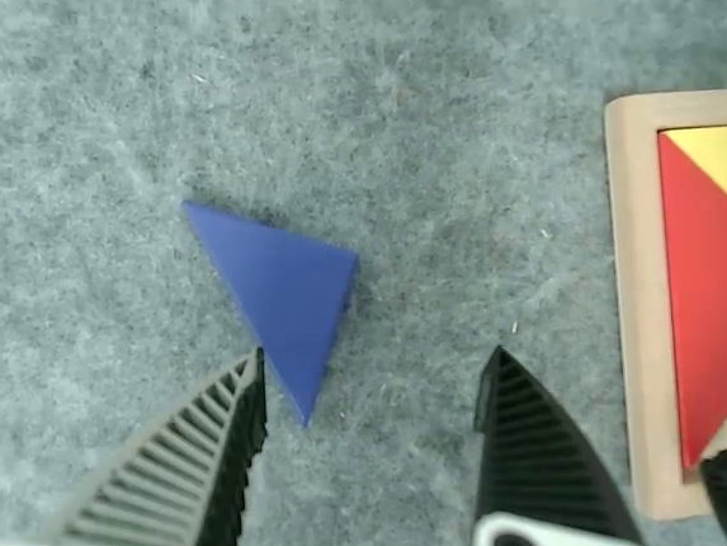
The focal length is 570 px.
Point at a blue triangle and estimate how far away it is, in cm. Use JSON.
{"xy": [282, 292], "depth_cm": 14.9}
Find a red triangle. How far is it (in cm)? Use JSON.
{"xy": [697, 278], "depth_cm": 16.4}
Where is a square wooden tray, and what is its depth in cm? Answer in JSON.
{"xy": [631, 305], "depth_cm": 16.6}
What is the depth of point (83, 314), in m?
0.153
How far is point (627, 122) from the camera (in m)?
0.164
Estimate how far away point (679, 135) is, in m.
0.164
